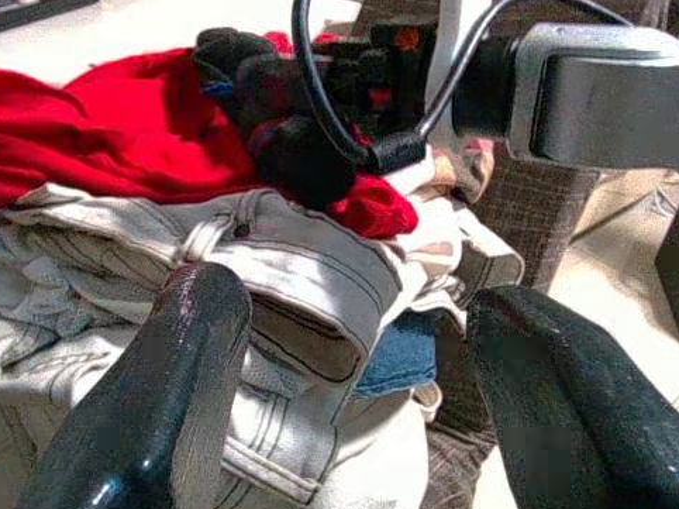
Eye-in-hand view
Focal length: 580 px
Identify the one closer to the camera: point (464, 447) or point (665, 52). point (665, 52)
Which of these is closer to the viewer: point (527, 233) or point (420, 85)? point (420, 85)
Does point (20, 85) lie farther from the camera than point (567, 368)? yes
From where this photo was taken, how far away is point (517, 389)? approx. 3.4 inches
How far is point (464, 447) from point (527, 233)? approx. 9.6 inches
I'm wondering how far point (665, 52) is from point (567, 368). approx. 8.1 inches
